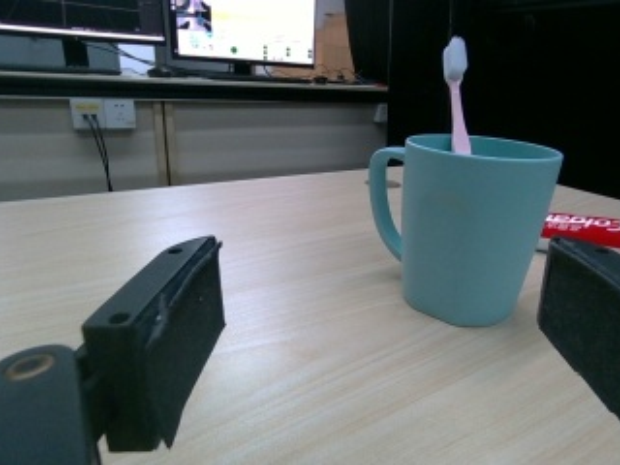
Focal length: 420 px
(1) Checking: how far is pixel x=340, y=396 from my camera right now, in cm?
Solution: About 18.9cm.
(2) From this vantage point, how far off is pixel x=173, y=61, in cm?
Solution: About 171.2cm.
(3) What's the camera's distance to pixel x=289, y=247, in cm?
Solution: About 34.7cm.
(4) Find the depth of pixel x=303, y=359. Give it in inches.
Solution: About 8.4in.
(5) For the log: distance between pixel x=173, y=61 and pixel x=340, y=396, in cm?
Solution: About 178.9cm.
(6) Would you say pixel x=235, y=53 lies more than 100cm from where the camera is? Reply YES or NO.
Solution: YES.
